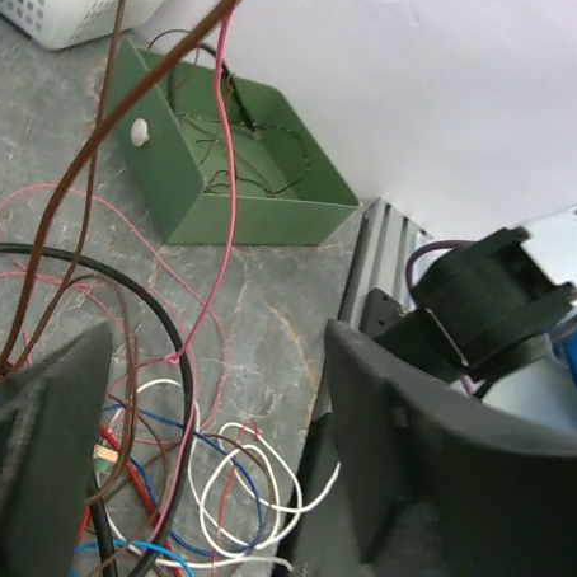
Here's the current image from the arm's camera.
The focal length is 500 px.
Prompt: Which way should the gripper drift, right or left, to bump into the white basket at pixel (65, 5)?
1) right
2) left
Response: 2

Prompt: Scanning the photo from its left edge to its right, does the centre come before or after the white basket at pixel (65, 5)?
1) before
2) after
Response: 2

